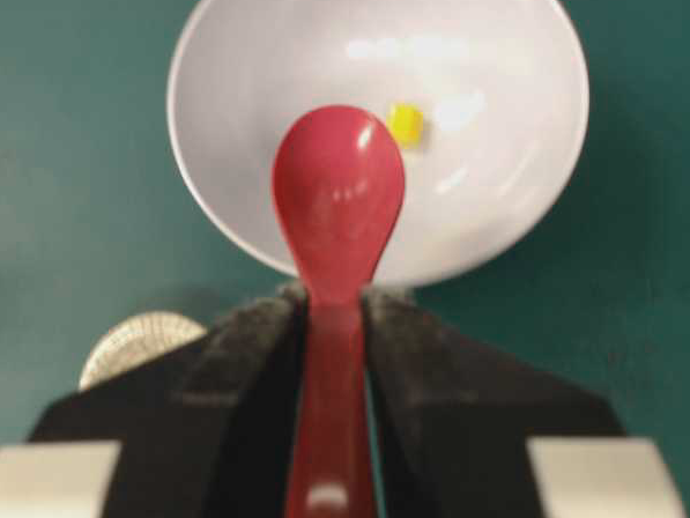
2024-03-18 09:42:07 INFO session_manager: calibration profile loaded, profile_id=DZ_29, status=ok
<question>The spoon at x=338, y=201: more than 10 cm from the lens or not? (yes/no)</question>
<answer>yes</answer>
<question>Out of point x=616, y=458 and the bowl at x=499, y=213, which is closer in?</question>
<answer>point x=616, y=458</answer>
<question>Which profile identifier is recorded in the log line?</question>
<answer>DZ_29</answer>
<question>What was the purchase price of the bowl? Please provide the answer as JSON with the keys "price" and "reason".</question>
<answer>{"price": null, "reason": "The price cannot be determined from the photo."}</answer>
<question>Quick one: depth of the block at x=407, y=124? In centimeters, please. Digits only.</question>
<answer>30.9</answer>
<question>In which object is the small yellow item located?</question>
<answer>In the white bowl.</answer>
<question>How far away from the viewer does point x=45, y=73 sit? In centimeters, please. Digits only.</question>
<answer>35.1</answer>
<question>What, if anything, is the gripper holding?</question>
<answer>A red spoon.</answer>
